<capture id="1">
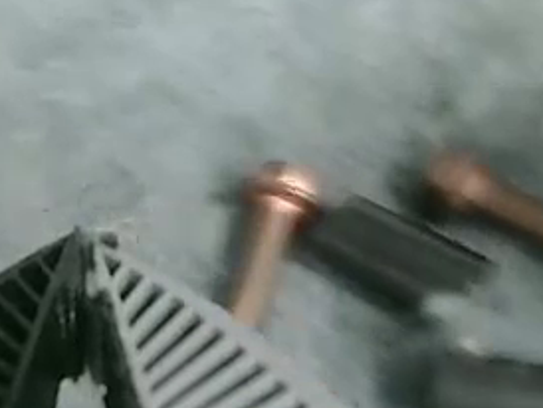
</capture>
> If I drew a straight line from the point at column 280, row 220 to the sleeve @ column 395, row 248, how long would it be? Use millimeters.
27
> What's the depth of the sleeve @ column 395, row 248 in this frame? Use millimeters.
199
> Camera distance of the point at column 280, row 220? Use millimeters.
209
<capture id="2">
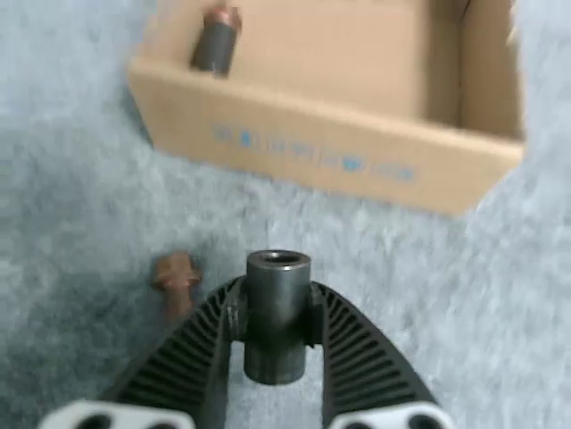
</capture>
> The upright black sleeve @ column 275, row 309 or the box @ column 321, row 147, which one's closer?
upright black sleeve
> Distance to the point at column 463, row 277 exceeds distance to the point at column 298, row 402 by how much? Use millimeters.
28
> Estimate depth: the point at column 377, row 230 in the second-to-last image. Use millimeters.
201
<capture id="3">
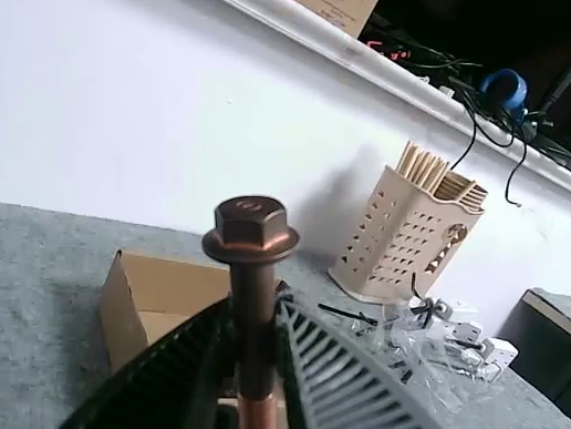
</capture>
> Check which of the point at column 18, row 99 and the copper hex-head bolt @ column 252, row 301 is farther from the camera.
point at column 18, row 99
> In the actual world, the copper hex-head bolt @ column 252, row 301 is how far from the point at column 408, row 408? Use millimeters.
41
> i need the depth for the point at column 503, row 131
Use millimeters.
762
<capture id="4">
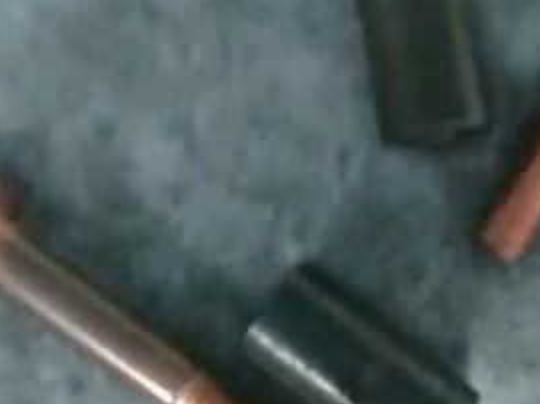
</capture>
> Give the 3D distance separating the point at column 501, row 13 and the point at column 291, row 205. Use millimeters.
46
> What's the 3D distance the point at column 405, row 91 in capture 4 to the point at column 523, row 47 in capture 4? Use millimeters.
27
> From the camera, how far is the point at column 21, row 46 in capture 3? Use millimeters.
388
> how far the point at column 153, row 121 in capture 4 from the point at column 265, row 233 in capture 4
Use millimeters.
24
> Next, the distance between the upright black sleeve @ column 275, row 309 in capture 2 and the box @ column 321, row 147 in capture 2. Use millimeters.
75
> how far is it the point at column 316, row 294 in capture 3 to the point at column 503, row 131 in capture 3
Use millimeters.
405
